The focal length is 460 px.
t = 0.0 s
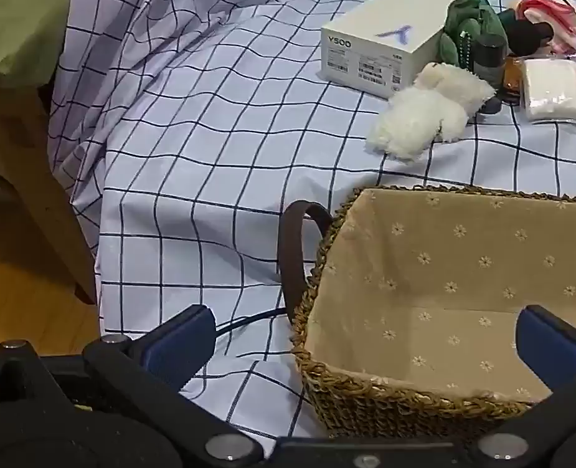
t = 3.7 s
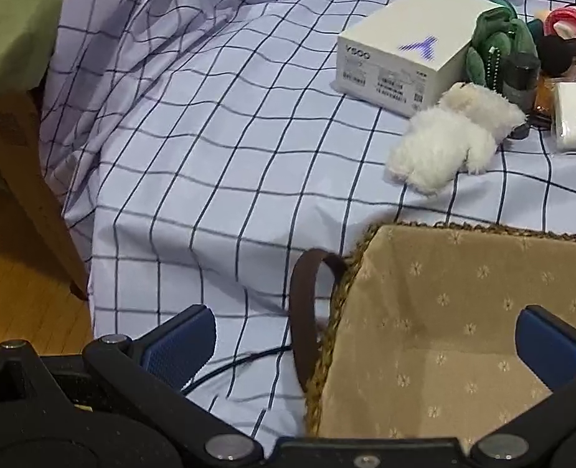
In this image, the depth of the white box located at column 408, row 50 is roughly 33.9cm.
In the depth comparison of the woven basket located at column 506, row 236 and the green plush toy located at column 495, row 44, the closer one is the woven basket.
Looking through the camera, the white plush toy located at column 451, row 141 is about 30.4cm away.
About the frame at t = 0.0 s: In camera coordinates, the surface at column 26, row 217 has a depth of 126.2cm.
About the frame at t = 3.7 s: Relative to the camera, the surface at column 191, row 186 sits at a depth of 35.0cm.
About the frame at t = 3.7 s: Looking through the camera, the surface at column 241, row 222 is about 32.8cm away.
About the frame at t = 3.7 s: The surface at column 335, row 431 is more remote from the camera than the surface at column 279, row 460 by 13.1cm.
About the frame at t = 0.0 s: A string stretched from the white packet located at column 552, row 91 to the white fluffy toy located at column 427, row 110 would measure 11.3cm.
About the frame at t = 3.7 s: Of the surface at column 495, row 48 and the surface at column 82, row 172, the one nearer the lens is the surface at column 495, row 48.
